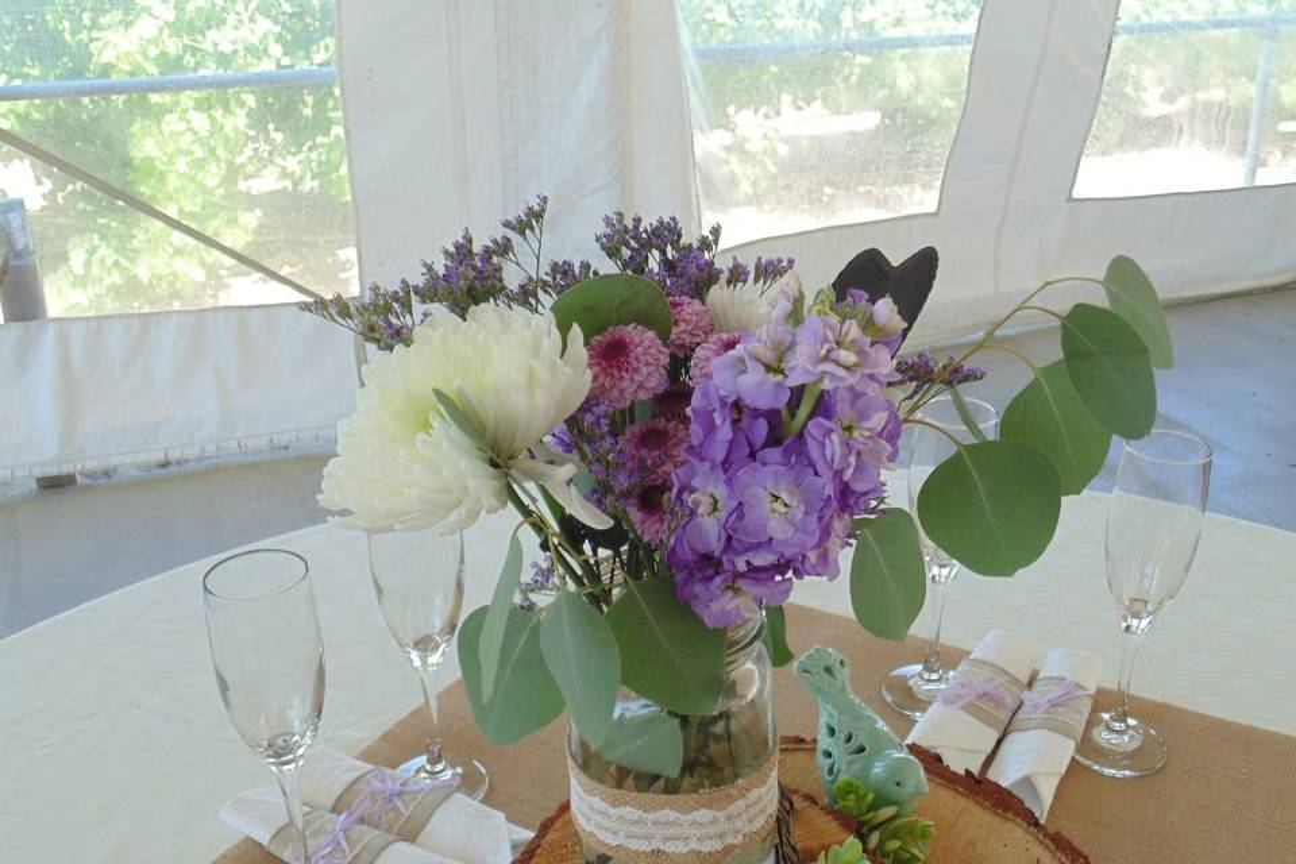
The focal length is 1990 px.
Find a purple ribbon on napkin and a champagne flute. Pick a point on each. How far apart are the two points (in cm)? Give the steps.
Purple ribbon on napkin: pixel (396, 793), depth ≈ 108.7 cm
Champagne flute: pixel (1146, 577), depth ≈ 111.2 cm
Offset in the image plane ≈ 43.2 cm
Depth offset = 111.2 - 108.7 = 2.5 cm
Total distance = √(offset in the image plane² + depth offset²) = √(43.2² + 2.5²) = 43.3 cm
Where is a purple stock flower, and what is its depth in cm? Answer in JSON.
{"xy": [779, 466], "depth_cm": 80.8}
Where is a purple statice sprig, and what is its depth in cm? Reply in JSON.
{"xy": [679, 257], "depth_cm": 88.3}
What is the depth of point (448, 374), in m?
0.82
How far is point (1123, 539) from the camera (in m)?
1.11
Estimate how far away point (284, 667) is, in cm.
97.9
